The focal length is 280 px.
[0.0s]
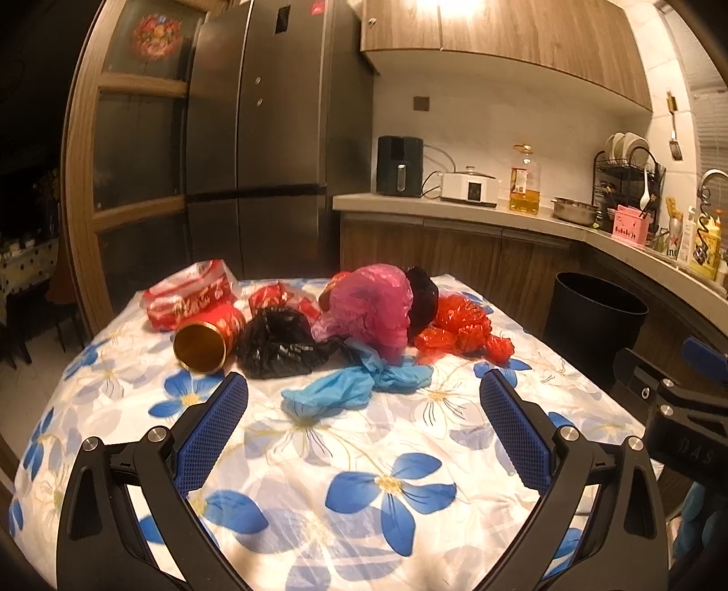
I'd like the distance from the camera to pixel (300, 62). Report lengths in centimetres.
72.0
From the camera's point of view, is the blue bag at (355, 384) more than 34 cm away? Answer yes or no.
no
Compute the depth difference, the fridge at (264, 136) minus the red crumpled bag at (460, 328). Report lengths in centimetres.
52.8
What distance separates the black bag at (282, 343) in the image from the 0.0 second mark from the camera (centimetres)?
29.4
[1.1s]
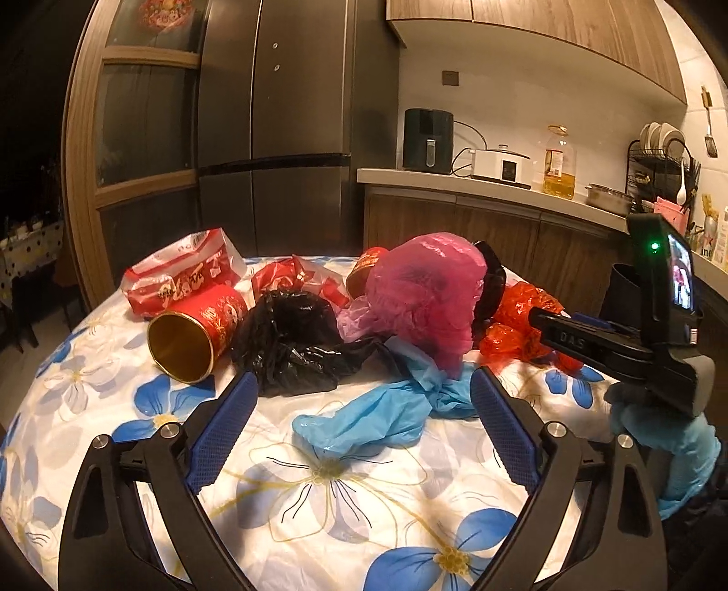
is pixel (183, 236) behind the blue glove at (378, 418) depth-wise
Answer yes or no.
yes
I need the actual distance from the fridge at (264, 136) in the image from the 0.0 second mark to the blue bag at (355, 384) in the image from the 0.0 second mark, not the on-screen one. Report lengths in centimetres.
97.3
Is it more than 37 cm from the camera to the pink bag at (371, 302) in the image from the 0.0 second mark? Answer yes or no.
no
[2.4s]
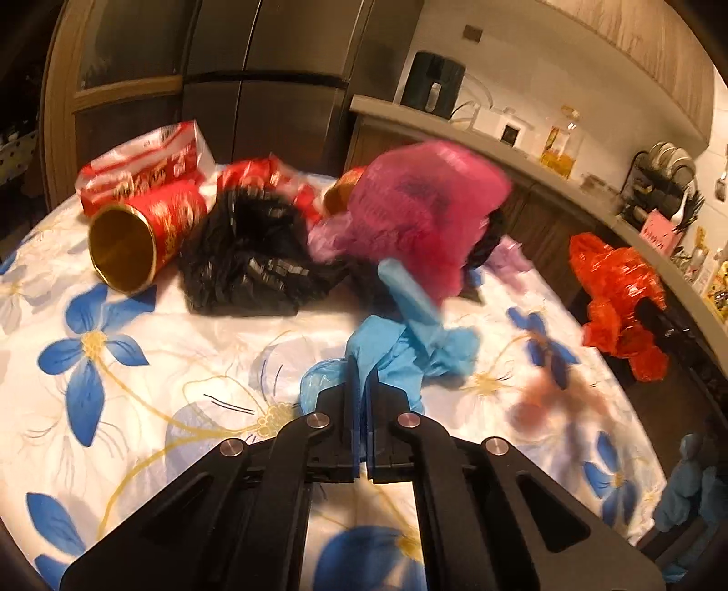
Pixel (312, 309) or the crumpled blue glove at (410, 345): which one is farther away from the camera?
pixel (312, 309)
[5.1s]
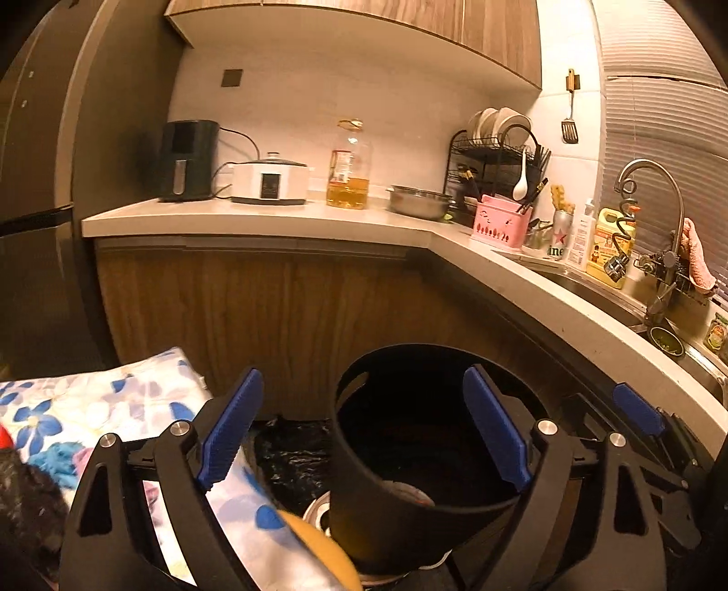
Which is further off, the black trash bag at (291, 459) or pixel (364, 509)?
black trash bag at (291, 459)
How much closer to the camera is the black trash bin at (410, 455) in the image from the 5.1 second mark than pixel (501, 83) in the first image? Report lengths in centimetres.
69.8
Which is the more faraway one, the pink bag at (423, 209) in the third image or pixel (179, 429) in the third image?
pink bag at (423, 209) in the third image
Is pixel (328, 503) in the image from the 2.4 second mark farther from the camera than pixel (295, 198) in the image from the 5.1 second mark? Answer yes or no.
no
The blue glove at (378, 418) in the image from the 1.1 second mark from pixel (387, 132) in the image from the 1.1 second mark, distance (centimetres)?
129.1
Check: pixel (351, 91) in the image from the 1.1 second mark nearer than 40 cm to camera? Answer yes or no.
no
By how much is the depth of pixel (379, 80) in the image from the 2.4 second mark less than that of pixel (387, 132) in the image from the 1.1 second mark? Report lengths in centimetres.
27.8
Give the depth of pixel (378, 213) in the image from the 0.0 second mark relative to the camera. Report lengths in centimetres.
100.6
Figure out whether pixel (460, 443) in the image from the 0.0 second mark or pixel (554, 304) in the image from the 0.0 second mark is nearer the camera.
pixel (460, 443) in the image from the 0.0 second mark
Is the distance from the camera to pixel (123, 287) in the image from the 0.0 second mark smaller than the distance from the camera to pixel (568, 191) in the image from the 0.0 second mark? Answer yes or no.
yes
